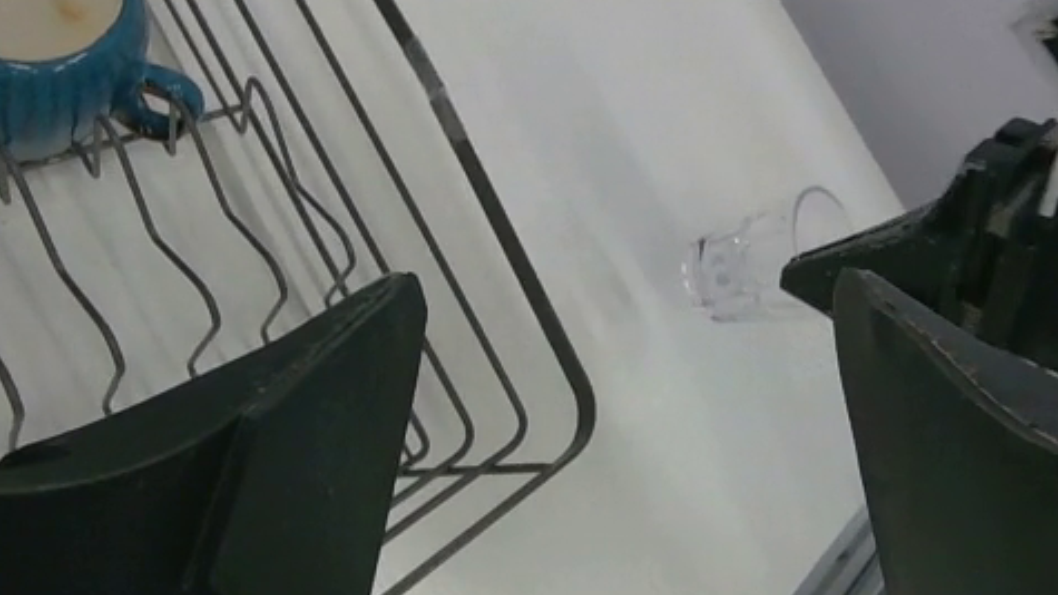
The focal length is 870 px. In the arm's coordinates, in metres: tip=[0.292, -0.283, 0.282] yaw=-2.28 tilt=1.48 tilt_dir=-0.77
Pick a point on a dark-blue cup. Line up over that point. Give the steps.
Dark-blue cup: at (21, 12)
Spot straight below the gripper: (216, 543)
Gap right in the image ≈ -0.120 m
Gap up in the image ≈ 0.131 m
Image right, in the arm's axes = (cos(yaw), sin(yaw)) = (cos(-2.28), sin(-2.28)) = (-0.651, -0.759)
Image up, in the arm's axes = (-sin(yaw), cos(yaw)) = (0.759, -0.651)
Move = gap right · image right + gap up · image up = -0.120 · (-0.651, -0.759) + 0.131 · (0.759, -0.651) = (0.178, 0.006) m
Goal = tip + move = (0.292, -0.283) + (0.178, 0.006) = (0.470, -0.277) m
Length of the move = √(0.178² + 0.006²) = 0.178 m
Already lined up (within 0.02 m)? 0.178 ≥ 0.02, so no
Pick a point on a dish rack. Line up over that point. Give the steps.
Dish rack: at (81, 279)
Spot straight below the gripper: (216, 543)
Gap right in the image ≈ -0.075 m
Gap up in the image ≈ 0.086 m
Image right, in the arm's axes = (cos(yaw), sin(yaw)) = (cos(-2.28), sin(-2.28)) = (-0.651, -0.759)
Image up, in the arm's axes = (-sin(yaw), cos(yaw)) = (0.759, -0.651)
Move = gap right · image right + gap up · image up = -0.075 · (-0.651, -0.759) + 0.086 · (0.759, -0.651) = (0.114, 0.001) m
Goal = tip + move = (0.292, -0.283) + (0.114, 0.001) = (0.406, -0.282) m
Length of the move = √(0.114² + 0.001²) = 0.114 m
Already lined up (within 0.02 m)? 0.114 ≥ 0.02, so no
